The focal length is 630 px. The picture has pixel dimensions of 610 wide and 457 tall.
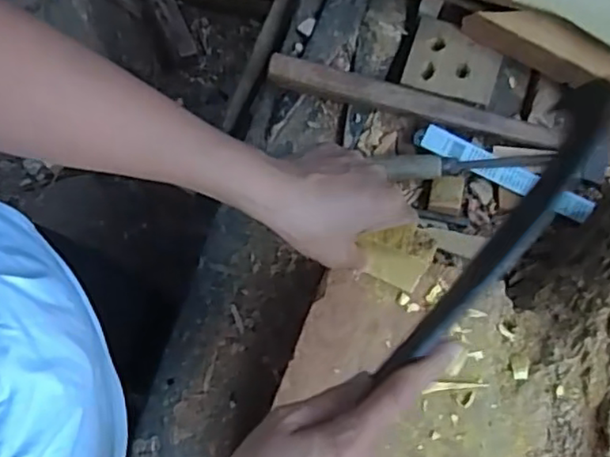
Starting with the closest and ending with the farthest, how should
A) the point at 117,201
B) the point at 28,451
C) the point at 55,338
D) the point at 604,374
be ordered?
1. the point at 28,451
2. the point at 55,338
3. the point at 604,374
4. the point at 117,201

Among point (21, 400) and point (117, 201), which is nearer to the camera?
point (21, 400)

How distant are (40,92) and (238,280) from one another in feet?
1.314

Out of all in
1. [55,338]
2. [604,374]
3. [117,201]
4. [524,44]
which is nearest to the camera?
[55,338]

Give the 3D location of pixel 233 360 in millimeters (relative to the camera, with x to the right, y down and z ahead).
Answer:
(-74, 136, 655)

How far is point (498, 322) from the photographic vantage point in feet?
1.673

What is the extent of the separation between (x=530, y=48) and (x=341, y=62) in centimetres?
20.8

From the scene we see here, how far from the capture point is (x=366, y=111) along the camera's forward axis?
2.306 ft

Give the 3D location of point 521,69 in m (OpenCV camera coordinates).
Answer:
(0.257, -0.189, 0.733)

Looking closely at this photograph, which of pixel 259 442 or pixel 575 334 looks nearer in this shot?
pixel 259 442

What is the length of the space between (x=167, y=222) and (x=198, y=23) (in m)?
0.484

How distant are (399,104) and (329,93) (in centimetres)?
7.8

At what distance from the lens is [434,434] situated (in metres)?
0.486

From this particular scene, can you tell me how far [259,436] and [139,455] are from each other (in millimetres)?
335

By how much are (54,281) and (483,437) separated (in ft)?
1.098

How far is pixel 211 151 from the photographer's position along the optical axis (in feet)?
1.147

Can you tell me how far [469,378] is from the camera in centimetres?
49.3

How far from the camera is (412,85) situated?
0.689m

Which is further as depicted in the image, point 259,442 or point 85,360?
point 85,360

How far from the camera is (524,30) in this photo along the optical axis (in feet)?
2.185

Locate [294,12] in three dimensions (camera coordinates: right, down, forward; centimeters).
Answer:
(-1.2, -26.0, 75.5)

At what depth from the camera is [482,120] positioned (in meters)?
0.684

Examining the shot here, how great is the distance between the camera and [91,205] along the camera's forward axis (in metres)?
1.337
